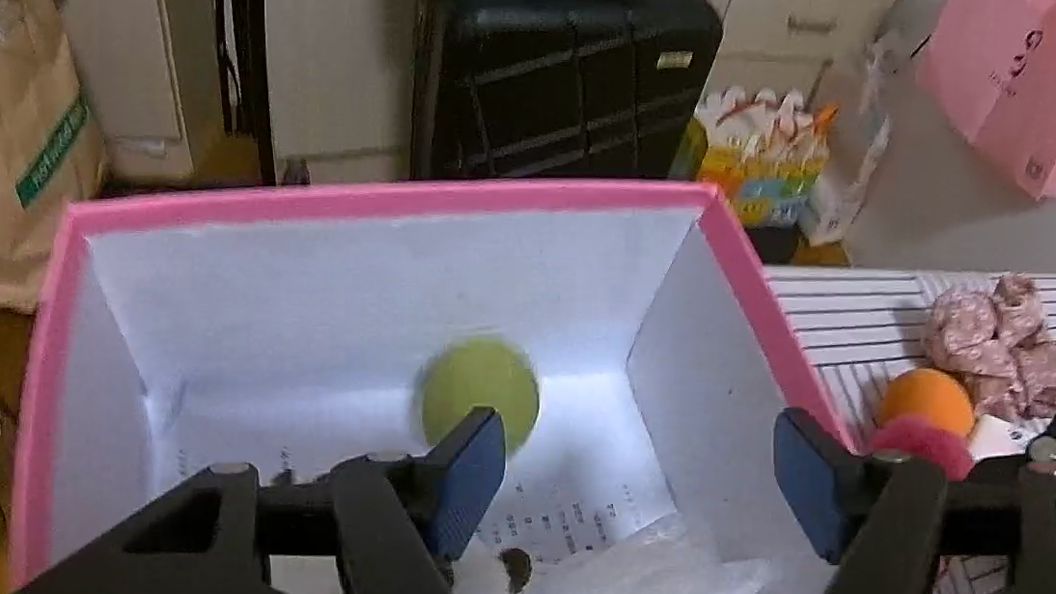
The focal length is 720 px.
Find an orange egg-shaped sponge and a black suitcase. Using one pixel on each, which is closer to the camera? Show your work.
Orange egg-shaped sponge: at (926, 392), depth ≈ 29.9 cm
Black suitcase: at (524, 83), depth ≈ 76.9 cm
Compare the depths: 29.9 < 76.9
Closer: orange egg-shaped sponge
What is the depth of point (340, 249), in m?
0.197
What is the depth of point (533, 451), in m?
0.264
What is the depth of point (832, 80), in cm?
122.7
